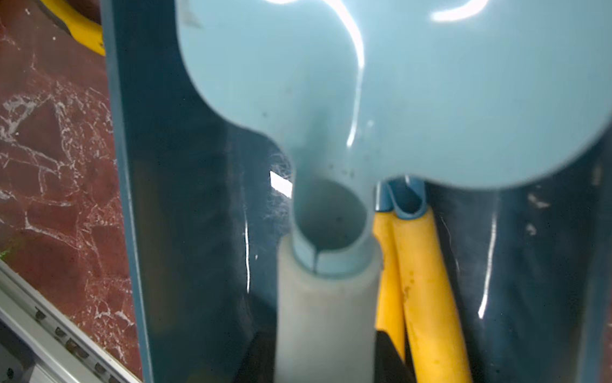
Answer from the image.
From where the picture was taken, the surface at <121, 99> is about 5.4 inches away.
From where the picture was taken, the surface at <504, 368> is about 6.7 inches away.
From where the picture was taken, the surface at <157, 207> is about 6.3 inches away.
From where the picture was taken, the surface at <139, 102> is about 5.7 inches away.
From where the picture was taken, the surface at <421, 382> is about 6.8 inches away.
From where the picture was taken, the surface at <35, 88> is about 9.4 inches away.
